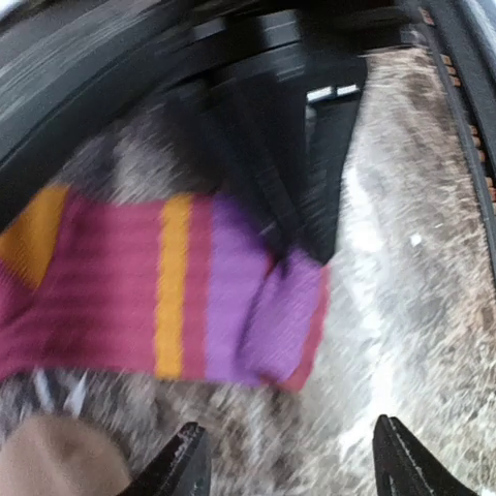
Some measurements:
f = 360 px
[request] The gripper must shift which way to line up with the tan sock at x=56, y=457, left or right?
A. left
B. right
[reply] A
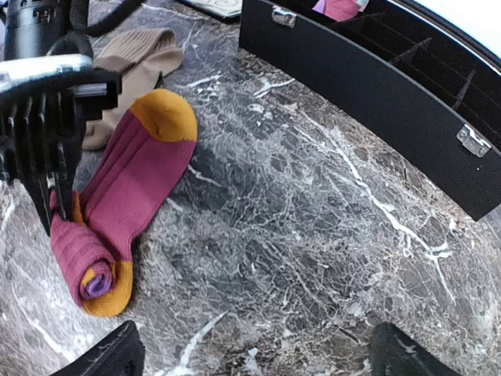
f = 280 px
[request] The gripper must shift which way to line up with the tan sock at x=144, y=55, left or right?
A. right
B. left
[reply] B
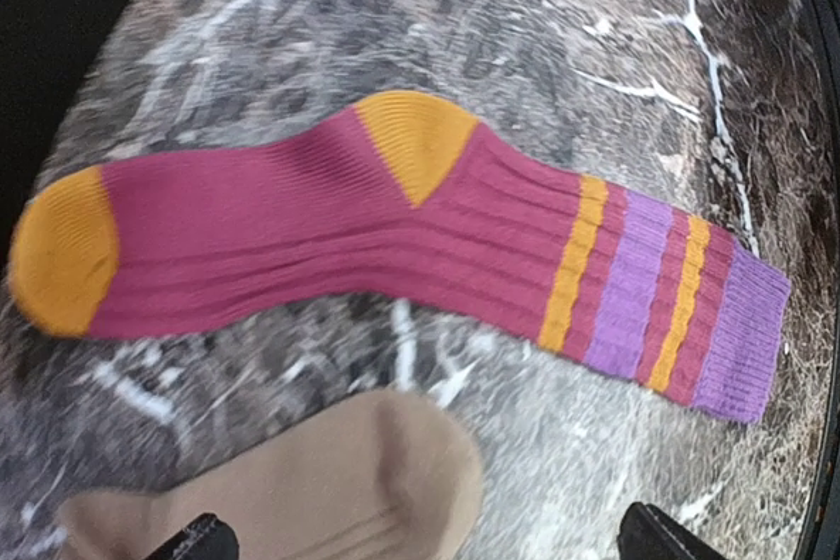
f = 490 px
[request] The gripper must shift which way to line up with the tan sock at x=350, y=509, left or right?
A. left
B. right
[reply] A
